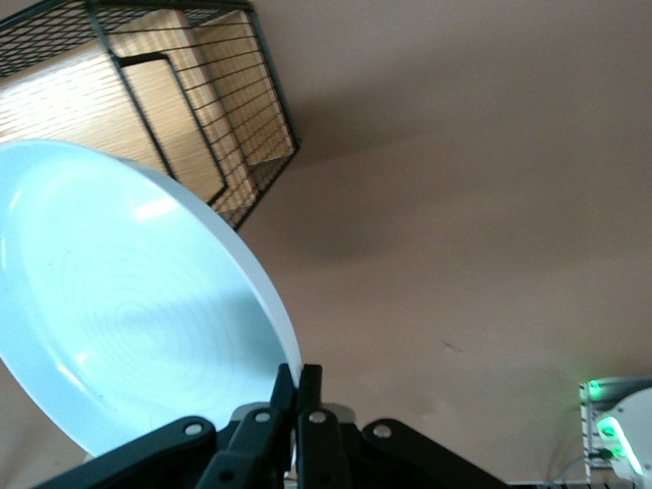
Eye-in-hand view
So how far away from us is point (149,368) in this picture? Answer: 0.191 metres.
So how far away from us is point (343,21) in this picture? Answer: 0.395 metres.
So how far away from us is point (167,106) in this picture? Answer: 0.308 metres.
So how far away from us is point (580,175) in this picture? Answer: 0.433 metres.
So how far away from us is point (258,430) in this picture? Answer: 0.112 metres.
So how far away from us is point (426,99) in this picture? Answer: 0.419 metres.
